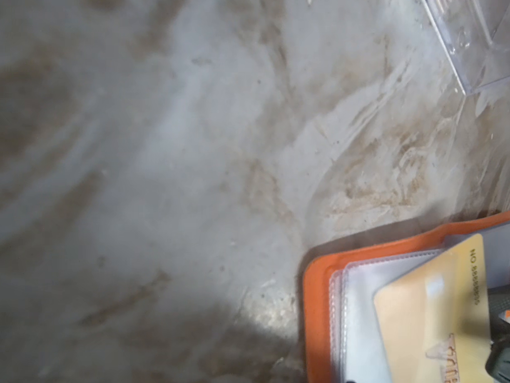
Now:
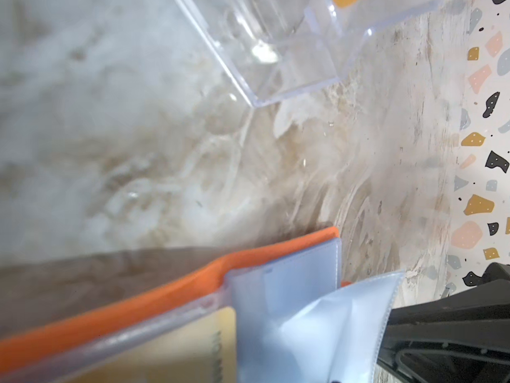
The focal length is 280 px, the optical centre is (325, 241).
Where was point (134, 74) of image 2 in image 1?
[416, 85]
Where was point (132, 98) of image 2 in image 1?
[414, 99]
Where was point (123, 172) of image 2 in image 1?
[407, 143]
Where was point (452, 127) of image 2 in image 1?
out of view
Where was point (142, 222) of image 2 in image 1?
[410, 173]
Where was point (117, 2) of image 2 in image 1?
[414, 44]
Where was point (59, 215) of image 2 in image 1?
[385, 166]
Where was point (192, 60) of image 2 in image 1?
[439, 70]
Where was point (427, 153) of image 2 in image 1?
out of view
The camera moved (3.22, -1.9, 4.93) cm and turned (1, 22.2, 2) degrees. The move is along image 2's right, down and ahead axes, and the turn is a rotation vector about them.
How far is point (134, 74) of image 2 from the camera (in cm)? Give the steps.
In image 1: (416, 85)
Lens distortion: small, but non-square pixels can throw off triangulation
Estimated depth ≈ 6.2 cm
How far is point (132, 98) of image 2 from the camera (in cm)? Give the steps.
In image 1: (414, 99)
Lens distortion: small, but non-square pixels can throw off triangulation
Estimated depth ≈ 6.2 cm
